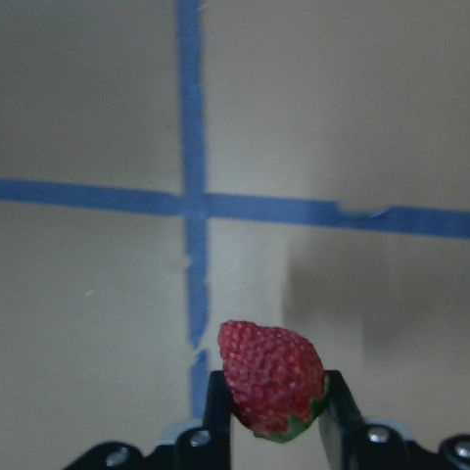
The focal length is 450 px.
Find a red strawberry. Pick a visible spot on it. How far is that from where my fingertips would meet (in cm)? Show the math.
Where the fingertips would meet: pixel (275, 399), depth ≈ 16.0 cm
Red strawberry: pixel (271, 380), depth ≈ 13.0 cm
Ahead = object depth - fingertip depth = 13.0 - 16.0 = -3.0 cm
Right of the fingertips ≈ -0.3 cm
Down from the fingertips ≈ -1.6 cm
Total distance = √(ahead² + right² + down²) = √((-3.0)² + (-0.3)² + (-1.6)²) = 3.4 cm
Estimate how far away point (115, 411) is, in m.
0.218
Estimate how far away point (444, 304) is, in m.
0.165
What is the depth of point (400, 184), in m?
0.158
